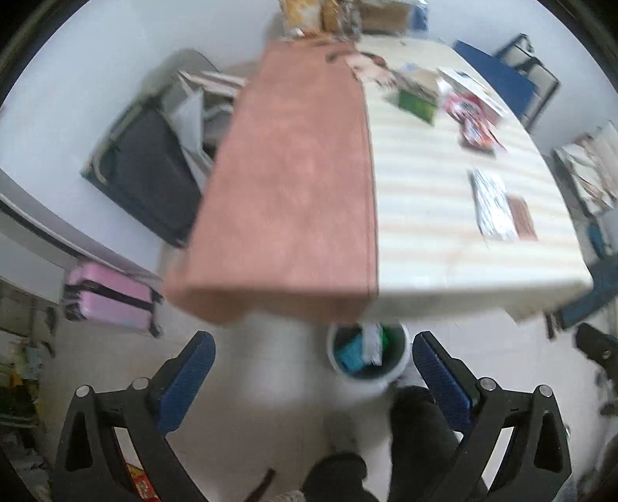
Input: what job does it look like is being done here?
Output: probably tidying or clearing a table
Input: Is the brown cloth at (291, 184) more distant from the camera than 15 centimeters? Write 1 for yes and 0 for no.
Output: 1
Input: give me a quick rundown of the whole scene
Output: A wide-angle view of a room with a long table, half under a pinkish-brown cloth and half under a pale covering with packets and small items on it. There's a bin with some trash on the floor below, a pink case to the left and chairs around the sides. Two dark gripper fingers with blue pads show at the bottom, along with someone's dark-clothed legs.
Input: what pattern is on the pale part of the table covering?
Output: faint stripes
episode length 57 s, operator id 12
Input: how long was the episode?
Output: The episode was 57 s long.
